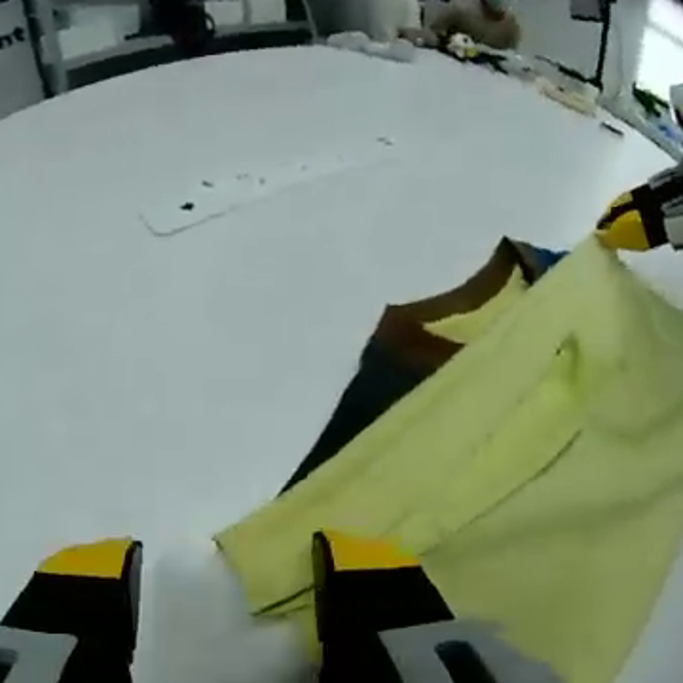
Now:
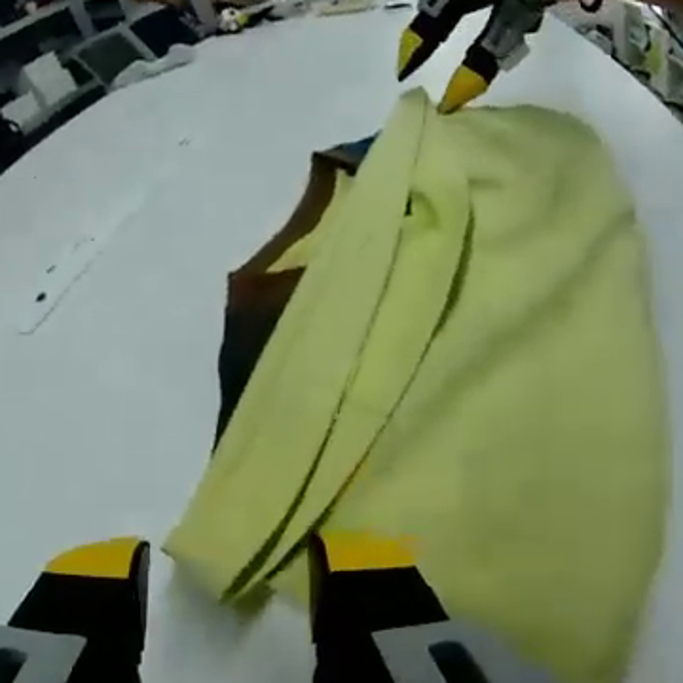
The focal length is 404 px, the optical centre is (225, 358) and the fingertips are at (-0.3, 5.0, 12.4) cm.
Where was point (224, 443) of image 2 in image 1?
[304, 484]
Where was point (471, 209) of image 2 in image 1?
[603, 386]
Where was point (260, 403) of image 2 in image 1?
[357, 465]
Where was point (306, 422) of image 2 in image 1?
[382, 505]
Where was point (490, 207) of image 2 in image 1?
[614, 392]
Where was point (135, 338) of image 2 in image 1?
[270, 311]
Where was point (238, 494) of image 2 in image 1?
[295, 535]
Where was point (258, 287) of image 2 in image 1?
[410, 337]
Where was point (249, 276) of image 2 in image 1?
[405, 318]
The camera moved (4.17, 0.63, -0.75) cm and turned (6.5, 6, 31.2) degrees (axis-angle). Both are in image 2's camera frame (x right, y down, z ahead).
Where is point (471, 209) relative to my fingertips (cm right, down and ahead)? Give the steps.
Same point in image 1: (603, 386)
Lens distortion: too large to triangulate
Estimated depth ≈ 17.4 cm
Right of the camera ≈ 13.1 cm
Down from the camera ≈ -7.9 cm
Offset = (right, down, depth) - fingertips = (13.1, -7.9, 17.4) - (-0.3, 5.0, 12.4) = (13.4, -12.9, 5.0) cm
Would closing now pinch that exact spot? no
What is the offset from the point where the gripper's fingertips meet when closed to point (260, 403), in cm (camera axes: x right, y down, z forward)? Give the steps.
Same point in image 1: (357, 465)
Lens distortion: too large to triangulate
Estimated depth ≈ 15.2 cm
Right of the camera = (x - centre x) * depth / focal length = (260 - 225) * 15.2 / 404 = 1.3 cm
Down from the camera = (y - centre y) * depth / focal length = (403 - 358) * 15.2 / 404 = 1.7 cm
Offset = (right, down, depth) - fingertips = (1.3, 1.7, 15.2) - (-0.3, 5.0, 12.4) = (1.6, -3.3, 2.8) cm
Would closing now pinch that exact spot? no
